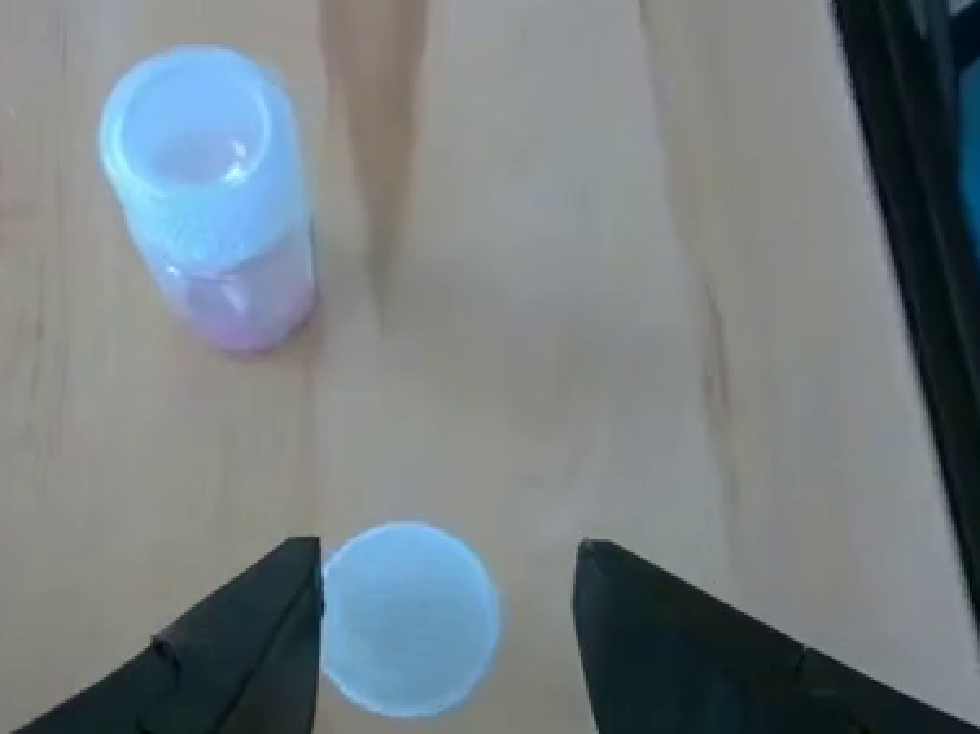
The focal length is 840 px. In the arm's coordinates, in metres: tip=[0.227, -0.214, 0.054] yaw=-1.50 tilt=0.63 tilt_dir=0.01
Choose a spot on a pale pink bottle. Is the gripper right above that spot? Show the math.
Pale pink bottle: pixel (200, 143)
Where the gripper would land: (420, 619)
Error right in the image ≈ -0.040 m
Error up in the image ≈ 0.073 m
Image right, in the arm's axes = (cos(yaw), sin(yaw)) = (cos(-1.50), sin(-1.50)) = (0.071, -0.997)
Image up, in the arm's axes = (-sin(yaw), cos(yaw)) = (0.997, 0.071)
Move = error right × image right + error up × image up = -0.040 × (0.071, -0.997) + 0.073 × (0.997, 0.071) = (0.070, 0.045) m
New position = tip + move = (0.227, -0.214) + (0.070, 0.045) = (0.297, -0.169) m
Length of the move = √(0.070² + 0.045²) = 0.083 m
Lined up (within 0.02 m)? 0.083 ≥ 0.02, so no
